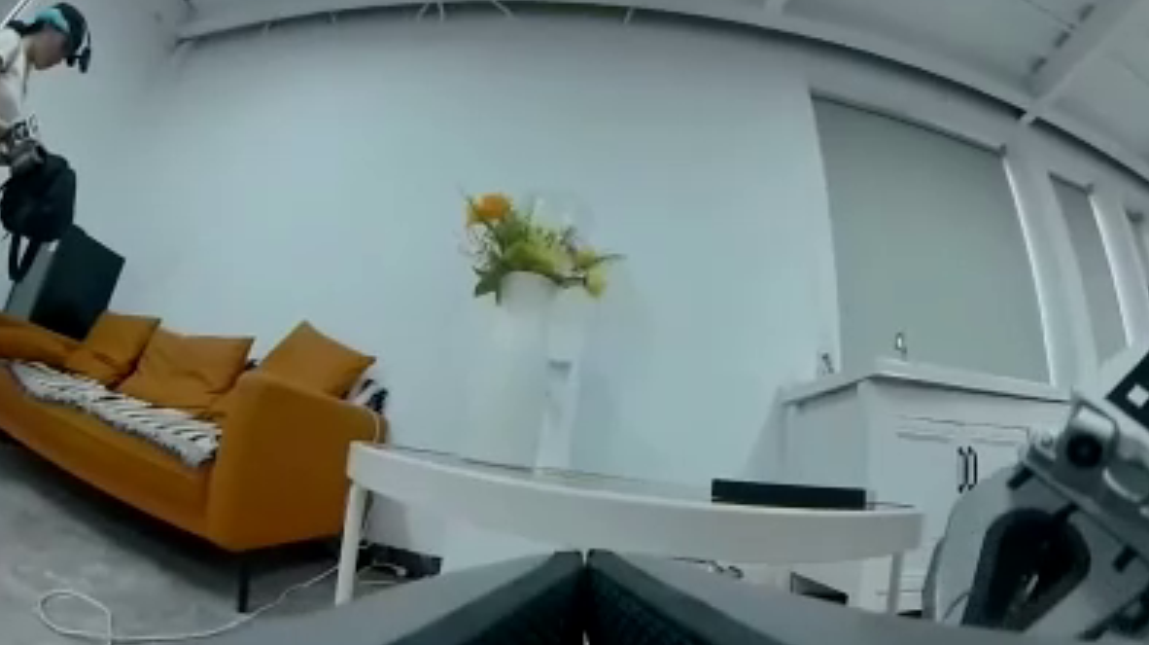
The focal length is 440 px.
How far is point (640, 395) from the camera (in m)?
1.508
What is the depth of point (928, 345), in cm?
168.0
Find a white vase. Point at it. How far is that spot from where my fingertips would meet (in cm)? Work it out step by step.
Where the fingertips would meet: at (609, 534), depth ~ 11.0 cm
White vase: at (517, 328), depth ~ 53.8 cm
Ahead = object depth - fingertip depth = 53.8 - 11.0 = 42.8 cm
Right of the fingertips ~ -8.3 cm
Down from the fingertips ~ -5.8 cm
Straight-line distance = sqrt(ahead**2 + right**2 + down**2) = sqrt(42.8**2 + (-8.3)**2 + (-5.8)**2) = 44.0 cm
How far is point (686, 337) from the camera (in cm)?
156.9
